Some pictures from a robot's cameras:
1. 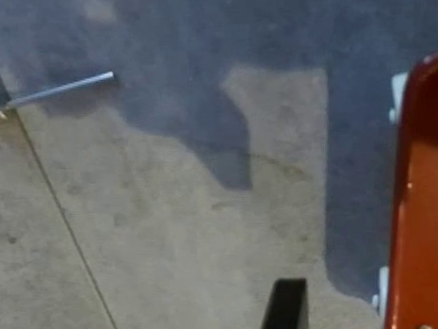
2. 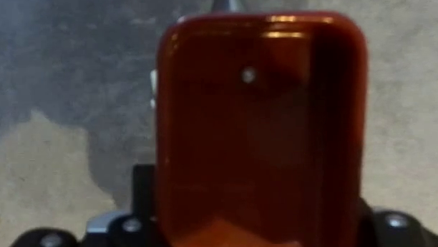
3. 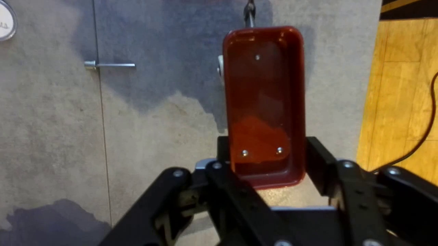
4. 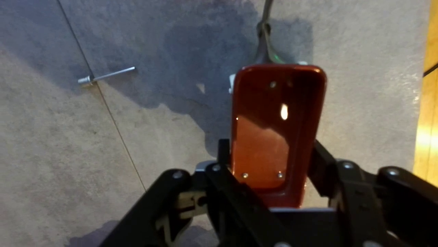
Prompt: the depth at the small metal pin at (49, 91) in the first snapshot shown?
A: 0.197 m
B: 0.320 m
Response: A

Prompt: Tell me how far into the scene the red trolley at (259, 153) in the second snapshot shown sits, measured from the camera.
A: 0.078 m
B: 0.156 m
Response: B

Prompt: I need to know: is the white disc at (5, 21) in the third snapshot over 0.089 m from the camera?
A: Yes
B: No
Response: A

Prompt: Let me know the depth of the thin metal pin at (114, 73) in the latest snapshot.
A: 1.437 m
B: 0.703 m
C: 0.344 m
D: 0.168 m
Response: D

